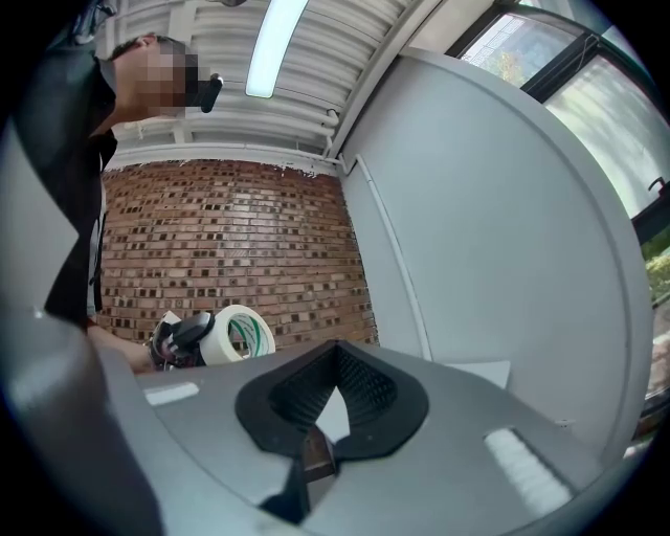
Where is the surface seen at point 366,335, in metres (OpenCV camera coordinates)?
(0.200, 0.512, 1.052)

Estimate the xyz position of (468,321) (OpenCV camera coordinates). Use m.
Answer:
(0.561, 0.253, 0.546)

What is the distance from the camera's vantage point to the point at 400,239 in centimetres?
90.8

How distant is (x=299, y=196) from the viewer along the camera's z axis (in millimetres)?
1272

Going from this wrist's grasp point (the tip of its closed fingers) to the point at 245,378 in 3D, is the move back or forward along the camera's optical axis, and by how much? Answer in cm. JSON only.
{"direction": "back", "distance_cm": 5.9}

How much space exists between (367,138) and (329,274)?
1.19 meters

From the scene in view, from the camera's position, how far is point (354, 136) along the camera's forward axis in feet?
4.32

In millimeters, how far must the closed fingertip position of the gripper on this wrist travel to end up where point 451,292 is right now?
746

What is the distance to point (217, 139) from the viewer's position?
3.887 feet

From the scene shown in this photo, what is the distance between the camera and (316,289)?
3.380 feet

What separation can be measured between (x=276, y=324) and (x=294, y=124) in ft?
5.27

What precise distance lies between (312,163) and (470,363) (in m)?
2.01

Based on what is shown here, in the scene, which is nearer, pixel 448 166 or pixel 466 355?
pixel 466 355

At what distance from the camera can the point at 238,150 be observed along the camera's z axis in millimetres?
1117

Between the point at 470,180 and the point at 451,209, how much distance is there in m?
0.16

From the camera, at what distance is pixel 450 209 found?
622 millimetres

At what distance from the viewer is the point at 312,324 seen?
934 millimetres

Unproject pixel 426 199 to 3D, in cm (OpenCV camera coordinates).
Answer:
(46.1, -33.6, 73.4)

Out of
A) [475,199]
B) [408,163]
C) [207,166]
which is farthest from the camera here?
[207,166]

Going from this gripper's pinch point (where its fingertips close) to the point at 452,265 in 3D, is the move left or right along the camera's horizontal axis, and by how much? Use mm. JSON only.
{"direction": "right", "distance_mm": 524}

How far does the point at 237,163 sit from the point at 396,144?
131.7 centimetres

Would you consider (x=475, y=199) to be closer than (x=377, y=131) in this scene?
Yes

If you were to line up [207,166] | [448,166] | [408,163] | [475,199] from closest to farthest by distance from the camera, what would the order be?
[475,199] → [448,166] → [408,163] → [207,166]

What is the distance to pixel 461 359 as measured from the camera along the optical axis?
548 millimetres

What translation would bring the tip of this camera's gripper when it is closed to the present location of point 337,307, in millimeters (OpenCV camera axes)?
(0, 244, 939)

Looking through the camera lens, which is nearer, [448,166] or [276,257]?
[448,166]

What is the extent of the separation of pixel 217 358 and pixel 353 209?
1.39 metres
